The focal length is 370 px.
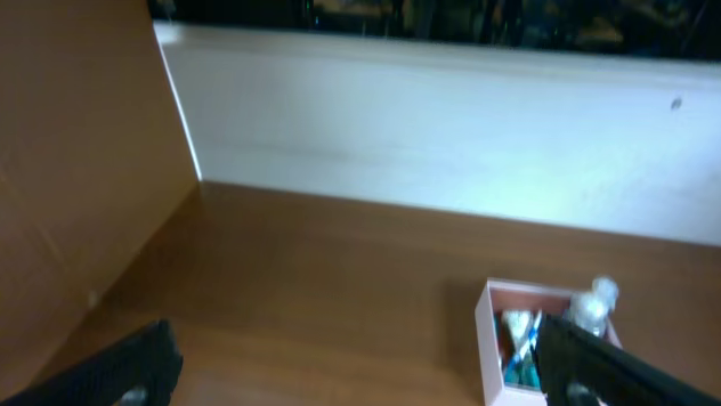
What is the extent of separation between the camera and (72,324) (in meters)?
0.648

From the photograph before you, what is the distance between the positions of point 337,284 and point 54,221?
0.495 metres

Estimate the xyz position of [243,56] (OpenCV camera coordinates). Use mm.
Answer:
(-247, -309, 781)

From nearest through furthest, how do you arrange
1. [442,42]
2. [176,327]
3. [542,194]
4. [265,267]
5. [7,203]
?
[7,203] → [176,327] → [442,42] → [265,267] → [542,194]

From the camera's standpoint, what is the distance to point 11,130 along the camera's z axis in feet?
1.694

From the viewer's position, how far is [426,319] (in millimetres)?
699

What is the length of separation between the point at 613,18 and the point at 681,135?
0.280 m

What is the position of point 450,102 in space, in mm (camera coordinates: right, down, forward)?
(187, -211, 773)

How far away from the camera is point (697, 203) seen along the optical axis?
0.821 meters

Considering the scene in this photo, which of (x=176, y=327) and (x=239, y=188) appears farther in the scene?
(x=239, y=188)

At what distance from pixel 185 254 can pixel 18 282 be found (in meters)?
0.287

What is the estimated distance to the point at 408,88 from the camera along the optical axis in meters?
0.769

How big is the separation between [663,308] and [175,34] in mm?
1154

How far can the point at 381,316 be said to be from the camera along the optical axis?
70.1 cm

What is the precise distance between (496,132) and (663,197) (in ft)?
1.367

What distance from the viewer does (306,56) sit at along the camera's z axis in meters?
0.760

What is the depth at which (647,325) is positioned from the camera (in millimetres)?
702

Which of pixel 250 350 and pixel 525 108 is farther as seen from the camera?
pixel 525 108

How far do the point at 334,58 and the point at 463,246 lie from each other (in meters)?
0.499

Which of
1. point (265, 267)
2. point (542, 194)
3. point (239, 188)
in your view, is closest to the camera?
point (265, 267)

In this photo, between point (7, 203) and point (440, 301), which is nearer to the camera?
point (7, 203)

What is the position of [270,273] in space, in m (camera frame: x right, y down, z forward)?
(-0.187, 0.147, 0.773)

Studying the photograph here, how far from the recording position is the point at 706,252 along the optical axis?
0.859 metres
